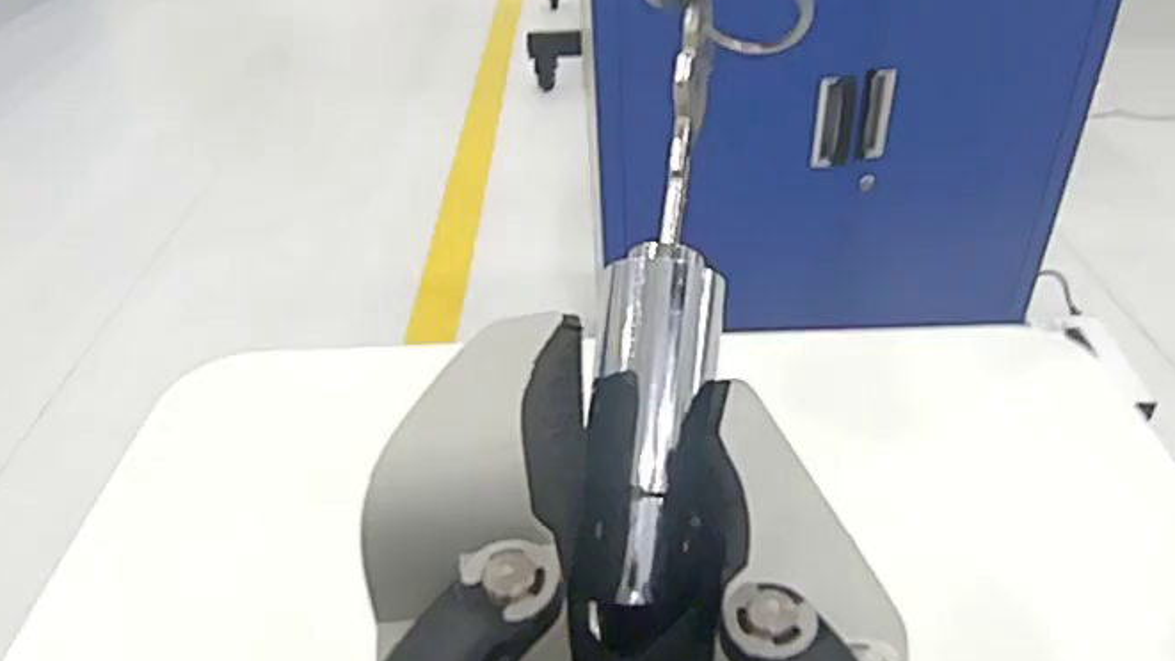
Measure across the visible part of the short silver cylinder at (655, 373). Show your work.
Real size ≈ 5.0 cm
Opposite edges: (629, 603), (670, 246)
Size in the image = sqrt((670 - 629)^2 + (603 - 246)^2) = 359 px
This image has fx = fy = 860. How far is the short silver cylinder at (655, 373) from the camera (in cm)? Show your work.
Distance from the camera = focal length * real size / size in the image = 860 * 5.0 / 359 = 12.0 cm
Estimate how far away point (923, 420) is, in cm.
50.2
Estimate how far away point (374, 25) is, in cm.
312.6
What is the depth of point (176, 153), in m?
2.280
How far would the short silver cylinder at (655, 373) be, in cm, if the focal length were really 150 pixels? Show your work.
Distance from the camera = focal length * real size / size in the image = 150 * 5.0 / 359 = 2.1 cm
